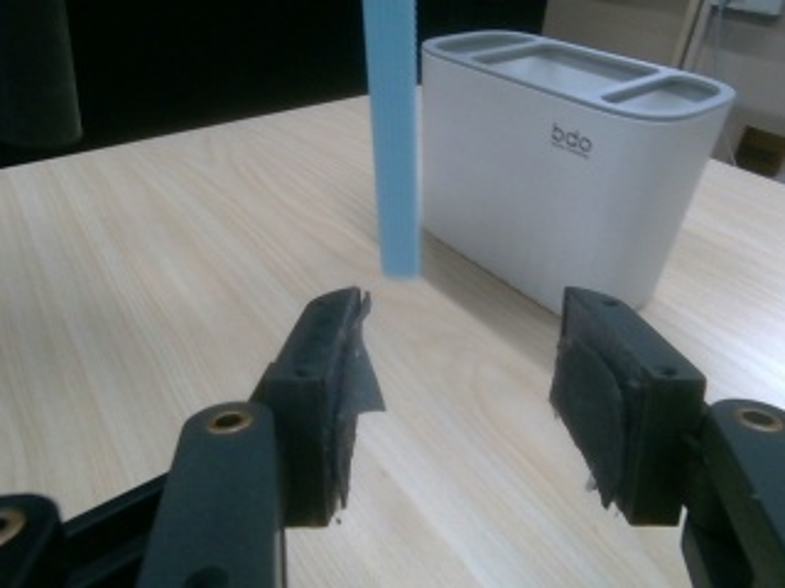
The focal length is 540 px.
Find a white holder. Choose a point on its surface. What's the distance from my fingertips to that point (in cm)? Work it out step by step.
Where the fingertips would meet: at (455, 324), depth ≈ 11.2 cm
White holder: at (562, 158), depth ≈ 23.4 cm
Ahead = object depth - fingertip depth = 23.4 - 11.2 = 12.2 cm
Right of the fingertips ≈ 5.7 cm
Down from the fingertips ≈ -6.6 cm
Distance = √(ahead² + right² + down²) = √(12.2² + 5.7² + (-6.6)²) = 15.0 cm
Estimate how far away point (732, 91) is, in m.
0.230
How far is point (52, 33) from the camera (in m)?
0.155
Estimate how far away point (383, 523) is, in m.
0.189
